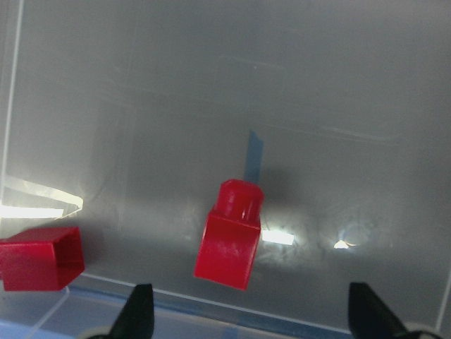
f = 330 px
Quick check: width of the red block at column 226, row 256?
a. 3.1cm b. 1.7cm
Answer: a
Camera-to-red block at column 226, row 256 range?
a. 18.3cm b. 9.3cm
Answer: a
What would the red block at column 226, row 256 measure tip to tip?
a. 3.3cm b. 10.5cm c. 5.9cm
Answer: c
